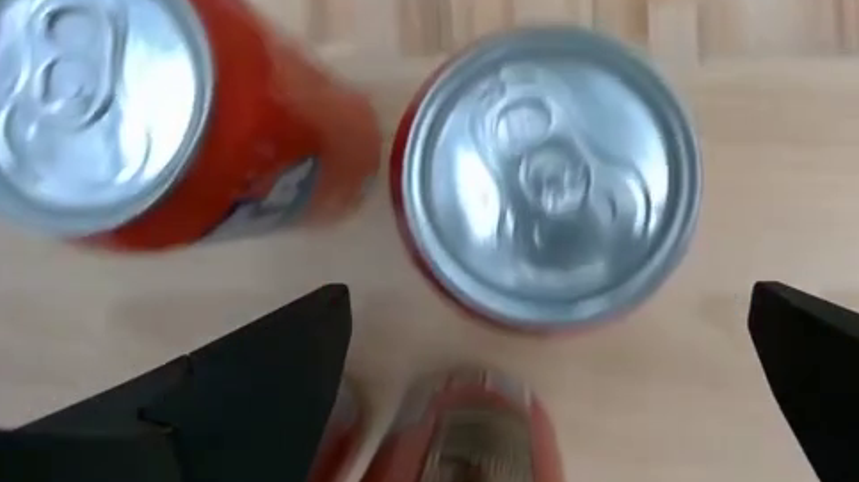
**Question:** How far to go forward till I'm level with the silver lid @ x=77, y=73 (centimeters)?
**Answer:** 1.1 cm.

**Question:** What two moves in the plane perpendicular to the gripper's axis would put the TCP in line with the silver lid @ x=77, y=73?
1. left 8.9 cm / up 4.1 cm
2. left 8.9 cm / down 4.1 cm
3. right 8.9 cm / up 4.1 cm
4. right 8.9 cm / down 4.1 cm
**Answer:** 1

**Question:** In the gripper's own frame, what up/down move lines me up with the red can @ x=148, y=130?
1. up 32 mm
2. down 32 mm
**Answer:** 1

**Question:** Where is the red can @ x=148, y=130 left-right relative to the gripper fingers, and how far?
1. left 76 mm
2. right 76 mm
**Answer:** 1

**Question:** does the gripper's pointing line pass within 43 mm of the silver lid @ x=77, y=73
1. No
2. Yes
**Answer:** 1

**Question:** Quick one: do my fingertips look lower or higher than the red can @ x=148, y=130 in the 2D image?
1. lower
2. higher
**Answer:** 1

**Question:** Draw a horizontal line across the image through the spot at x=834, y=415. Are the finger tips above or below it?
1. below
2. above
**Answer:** 2

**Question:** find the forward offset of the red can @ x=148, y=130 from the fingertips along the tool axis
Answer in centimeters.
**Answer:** 0.8 cm.

